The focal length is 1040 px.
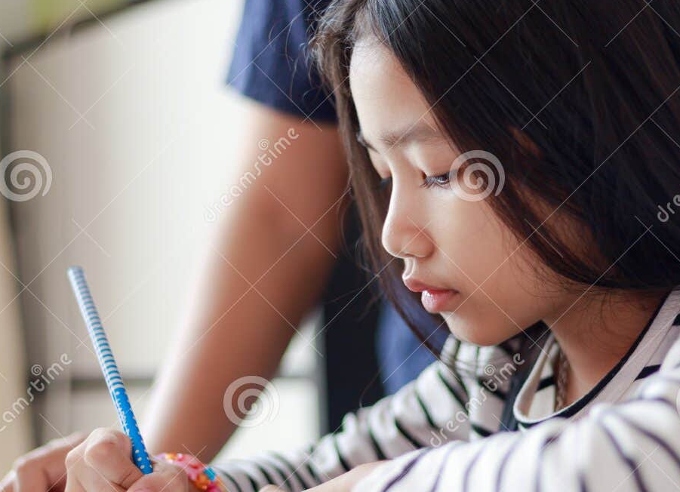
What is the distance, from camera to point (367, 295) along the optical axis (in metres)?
1.25

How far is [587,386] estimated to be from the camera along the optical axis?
755 millimetres

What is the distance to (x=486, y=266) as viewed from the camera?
69 cm

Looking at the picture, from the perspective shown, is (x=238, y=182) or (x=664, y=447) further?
(x=238, y=182)

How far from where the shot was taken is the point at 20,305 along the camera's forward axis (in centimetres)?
164

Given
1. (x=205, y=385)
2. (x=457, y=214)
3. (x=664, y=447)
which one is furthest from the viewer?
(x=205, y=385)

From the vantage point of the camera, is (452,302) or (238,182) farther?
(238,182)

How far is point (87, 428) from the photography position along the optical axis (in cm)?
170

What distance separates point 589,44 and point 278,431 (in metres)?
0.99

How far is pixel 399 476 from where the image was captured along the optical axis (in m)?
0.54

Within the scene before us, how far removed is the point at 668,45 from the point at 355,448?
1.38 ft

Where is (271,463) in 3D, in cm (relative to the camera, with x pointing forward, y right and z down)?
(87, -6, 18)

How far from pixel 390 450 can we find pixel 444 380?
0.08 metres

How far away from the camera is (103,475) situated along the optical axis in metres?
0.69

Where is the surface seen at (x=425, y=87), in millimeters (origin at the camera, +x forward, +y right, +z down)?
(670, 54, -100)

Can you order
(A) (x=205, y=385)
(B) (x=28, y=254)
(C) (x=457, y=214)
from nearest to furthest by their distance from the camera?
(C) (x=457, y=214), (A) (x=205, y=385), (B) (x=28, y=254)

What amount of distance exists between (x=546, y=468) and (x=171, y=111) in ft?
4.02

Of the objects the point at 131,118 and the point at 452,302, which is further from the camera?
the point at 131,118

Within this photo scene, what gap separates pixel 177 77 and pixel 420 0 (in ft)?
3.14

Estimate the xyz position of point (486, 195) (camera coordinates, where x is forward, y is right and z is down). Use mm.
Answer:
(669, 94, -32)

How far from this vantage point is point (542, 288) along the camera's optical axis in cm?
70

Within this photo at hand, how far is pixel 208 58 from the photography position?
156 centimetres

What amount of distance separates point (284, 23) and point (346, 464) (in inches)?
16.2
